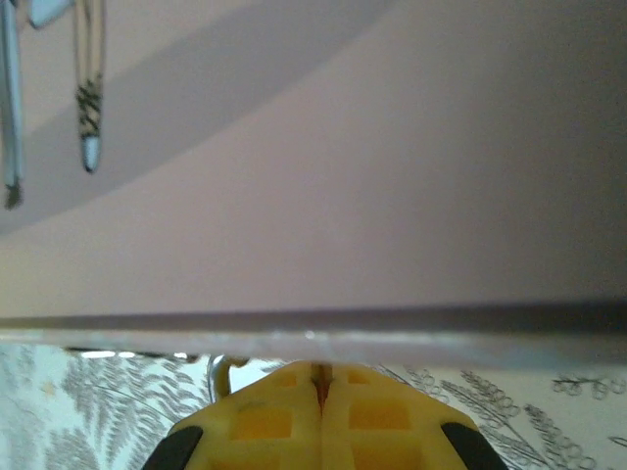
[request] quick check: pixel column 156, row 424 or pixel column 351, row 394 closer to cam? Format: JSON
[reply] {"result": "pixel column 351, row 394"}
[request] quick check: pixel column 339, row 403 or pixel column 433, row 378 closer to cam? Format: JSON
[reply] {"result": "pixel column 339, row 403"}
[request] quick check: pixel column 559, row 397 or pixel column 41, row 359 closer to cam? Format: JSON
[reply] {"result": "pixel column 559, row 397"}
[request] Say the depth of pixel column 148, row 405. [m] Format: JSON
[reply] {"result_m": 0.18}
